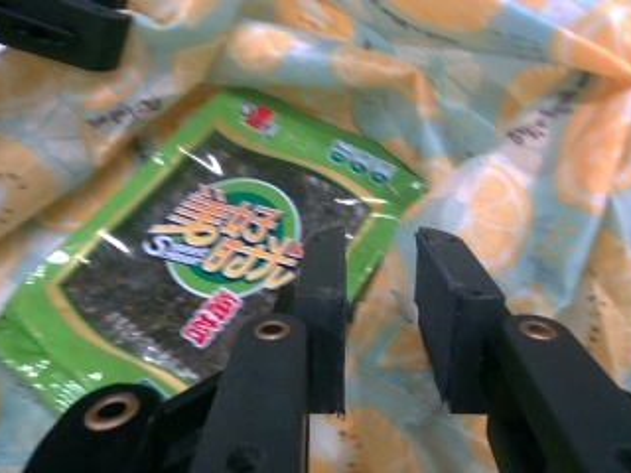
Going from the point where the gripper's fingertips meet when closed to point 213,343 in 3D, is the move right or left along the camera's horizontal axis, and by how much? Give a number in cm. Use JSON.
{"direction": "left", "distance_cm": 4.9}

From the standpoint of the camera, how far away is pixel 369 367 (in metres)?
0.114

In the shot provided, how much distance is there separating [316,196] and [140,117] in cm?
8.1

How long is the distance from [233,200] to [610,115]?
125 mm

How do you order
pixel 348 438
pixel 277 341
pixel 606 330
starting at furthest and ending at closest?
pixel 348 438
pixel 606 330
pixel 277 341

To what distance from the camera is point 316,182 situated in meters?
0.167

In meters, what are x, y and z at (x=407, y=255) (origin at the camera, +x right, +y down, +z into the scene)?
(0.024, 0.005, 0.110)

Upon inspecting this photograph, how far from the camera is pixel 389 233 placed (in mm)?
151

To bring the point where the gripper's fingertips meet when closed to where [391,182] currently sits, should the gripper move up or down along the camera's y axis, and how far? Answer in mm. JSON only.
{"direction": "up", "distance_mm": 27}

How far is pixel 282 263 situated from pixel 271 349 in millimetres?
88

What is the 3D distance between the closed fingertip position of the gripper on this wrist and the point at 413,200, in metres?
0.052

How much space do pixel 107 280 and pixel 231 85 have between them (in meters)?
0.095

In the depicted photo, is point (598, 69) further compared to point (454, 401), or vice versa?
point (598, 69)

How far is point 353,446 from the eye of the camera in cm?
12.9

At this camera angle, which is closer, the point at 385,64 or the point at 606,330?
the point at 606,330

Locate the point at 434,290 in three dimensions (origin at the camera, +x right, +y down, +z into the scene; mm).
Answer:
(23, 11, 82)

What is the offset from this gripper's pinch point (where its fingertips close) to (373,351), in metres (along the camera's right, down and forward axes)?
(-0.001, 0.025, 0.003)

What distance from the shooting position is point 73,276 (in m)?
0.159

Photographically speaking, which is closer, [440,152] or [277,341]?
[277,341]

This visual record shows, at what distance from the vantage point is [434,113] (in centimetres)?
14.9

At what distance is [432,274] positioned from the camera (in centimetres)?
8.3

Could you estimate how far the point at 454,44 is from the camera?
0.132 m

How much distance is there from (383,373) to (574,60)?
94mm

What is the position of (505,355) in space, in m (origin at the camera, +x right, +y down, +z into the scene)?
(0.029, 0.018, 0.064)

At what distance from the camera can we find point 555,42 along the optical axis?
10.5 centimetres

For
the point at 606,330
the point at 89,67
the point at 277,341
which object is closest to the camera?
the point at 277,341

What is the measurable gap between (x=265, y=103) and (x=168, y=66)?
0.130 feet
